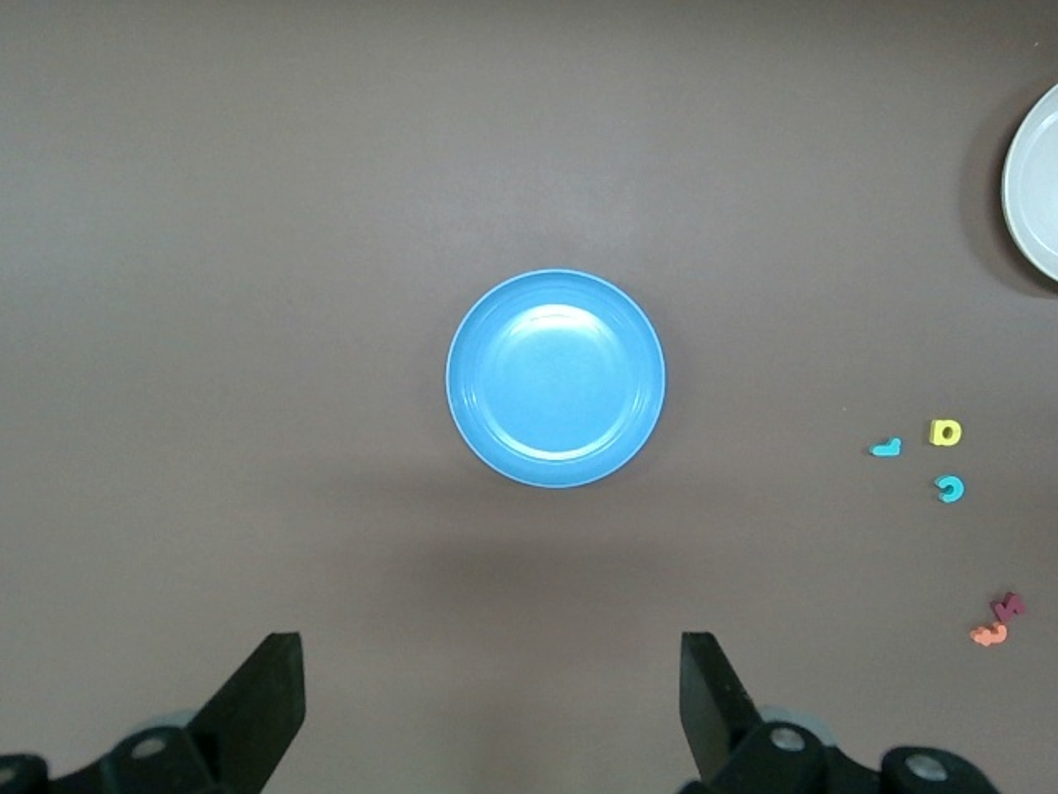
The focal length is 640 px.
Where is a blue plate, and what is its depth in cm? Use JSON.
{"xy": [556, 363], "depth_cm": 59.1}
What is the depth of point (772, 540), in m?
0.61
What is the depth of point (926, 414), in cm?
59.7
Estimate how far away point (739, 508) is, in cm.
60.8
